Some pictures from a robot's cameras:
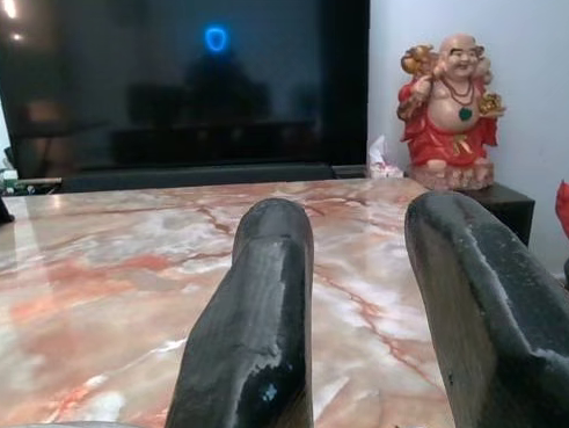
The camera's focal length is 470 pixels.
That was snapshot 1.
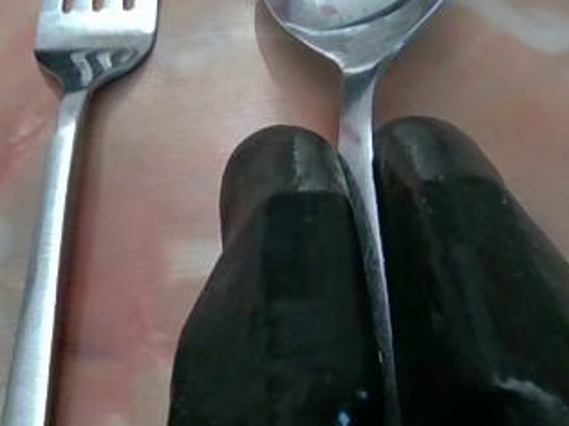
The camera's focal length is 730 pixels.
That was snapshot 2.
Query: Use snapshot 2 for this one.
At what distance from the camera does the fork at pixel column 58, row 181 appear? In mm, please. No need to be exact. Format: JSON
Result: {"result_mm": 115}
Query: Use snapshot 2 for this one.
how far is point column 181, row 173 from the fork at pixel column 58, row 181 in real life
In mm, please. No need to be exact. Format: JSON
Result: {"result_mm": 20}
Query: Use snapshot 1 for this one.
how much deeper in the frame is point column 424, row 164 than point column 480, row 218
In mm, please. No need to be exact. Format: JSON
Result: {"result_mm": 1376}
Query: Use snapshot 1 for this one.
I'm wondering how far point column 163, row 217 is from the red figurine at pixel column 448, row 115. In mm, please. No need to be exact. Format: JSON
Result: {"result_mm": 1001}
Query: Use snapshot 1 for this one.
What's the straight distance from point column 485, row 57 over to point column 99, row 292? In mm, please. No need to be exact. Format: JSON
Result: {"result_mm": 1505}
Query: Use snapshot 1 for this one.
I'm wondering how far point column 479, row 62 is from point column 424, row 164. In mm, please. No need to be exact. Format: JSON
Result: {"result_mm": 349}
